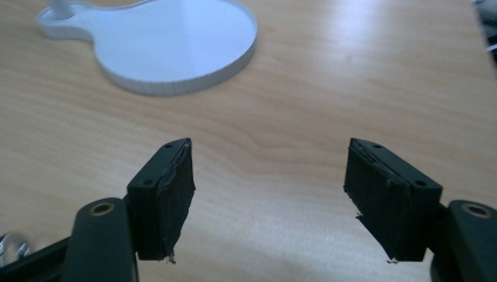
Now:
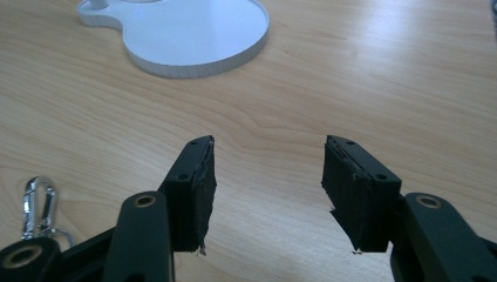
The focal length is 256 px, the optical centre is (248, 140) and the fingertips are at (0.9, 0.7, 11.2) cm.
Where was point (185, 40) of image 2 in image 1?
[167, 51]
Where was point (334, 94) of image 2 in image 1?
[335, 104]
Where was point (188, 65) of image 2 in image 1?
[174, 79]
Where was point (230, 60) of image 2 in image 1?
[221, 72]
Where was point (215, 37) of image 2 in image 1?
[197, 46]
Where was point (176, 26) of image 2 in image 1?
[154, 35]
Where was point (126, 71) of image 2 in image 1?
[102, 90]
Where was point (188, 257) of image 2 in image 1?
out of view
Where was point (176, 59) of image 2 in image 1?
[158, 74]
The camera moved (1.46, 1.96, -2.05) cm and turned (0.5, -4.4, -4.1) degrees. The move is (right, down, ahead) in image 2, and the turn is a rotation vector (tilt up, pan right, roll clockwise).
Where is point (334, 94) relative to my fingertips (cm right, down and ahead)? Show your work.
Match in image 1: (335, 104)
Lens distortion: small
With the camera's turn undone = (335, 104) rotated by (-0.5, 4.4, 4.1) degrees = (360, 112)
Shift in x = 360 - 334 = 26 px
Pixels from centre = 360 - 248 = 112 px
Depth = (focal length · move right - pixels from centre · move ahead) / shift = (256 · 1.46 - 112 · (-2.05)) / 26 = (373.76 - (-229.6)) / 26 = 603.36 / 26 = 23.2 cm
Right of the camera = (x - centre x) · depth / focal length = (334 - 248) · 23.2 / 256 = 7.8 cm
Down from the camera = (y - centre y) · depth / focal length = (94 - 140) · 23.2 / 256 = -4.2 cm
From the fingertips = (right, down, depth) - fingertips = (7.8, -4.2, 23.2) - (0.9, 0.7, 11.2) = (6.9, -4.9, 12.0) cm
Between the fingers? no
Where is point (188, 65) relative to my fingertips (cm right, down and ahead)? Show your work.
Match in image 1: (174, 79)
Lens distortion: small, but the parallax is too slight for a reliable depth
Depth ≈ 24.9 cm
Right of the camera = (x - centre x) · depth / focal length = (188 - 248) · 24.9 / 256 = -5.8 cm
Down from the camera = (y - centre y) · depth / focal length = (65 - 140) · 24.9 / 256 = -7.3 cm
From the fingertips = (right, down, depth) - fingertips = (-5.8, -7.3, 24.9) - (0.9, 0.7, 11.2) = (-6.7, -8.0, 13.7) cm
Between the fingers? no
